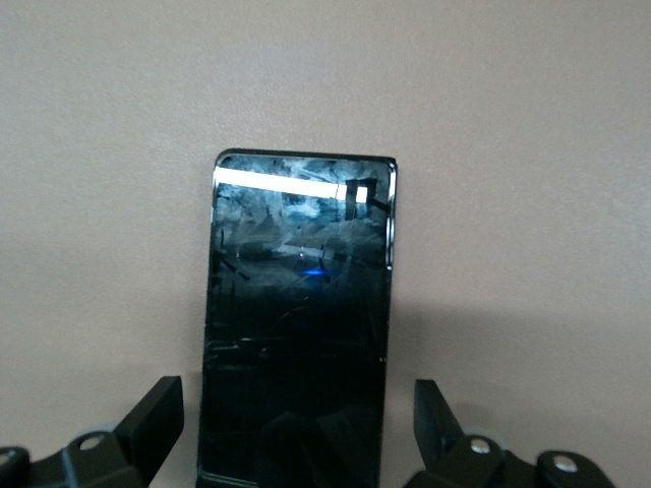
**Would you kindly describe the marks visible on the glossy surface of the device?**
Smudges and smears

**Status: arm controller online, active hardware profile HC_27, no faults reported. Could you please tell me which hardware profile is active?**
The active hardware profile is HC_27.

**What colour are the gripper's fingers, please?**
Black

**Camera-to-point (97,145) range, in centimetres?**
Approximately 16.3 cm

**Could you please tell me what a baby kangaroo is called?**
A joey

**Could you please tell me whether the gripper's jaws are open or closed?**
Open

